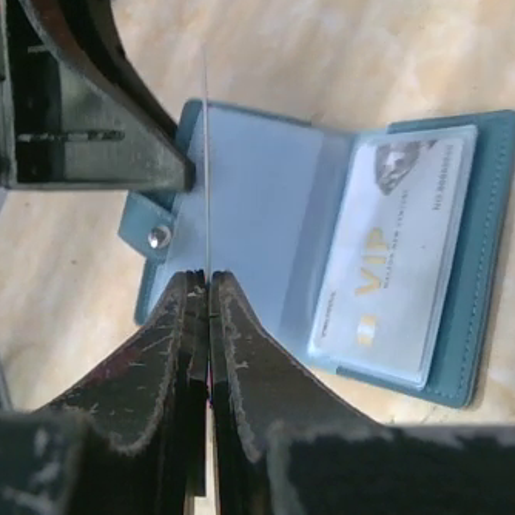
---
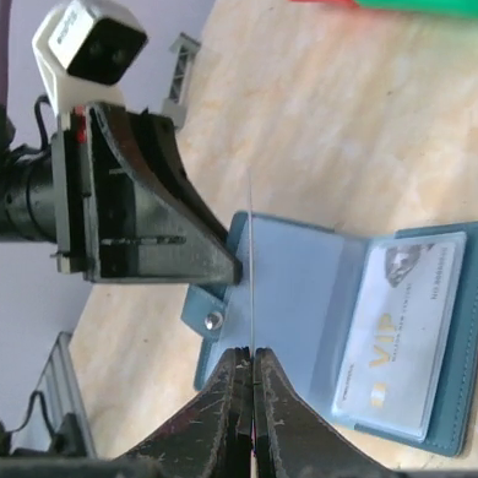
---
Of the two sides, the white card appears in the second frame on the right.
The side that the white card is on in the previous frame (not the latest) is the right.
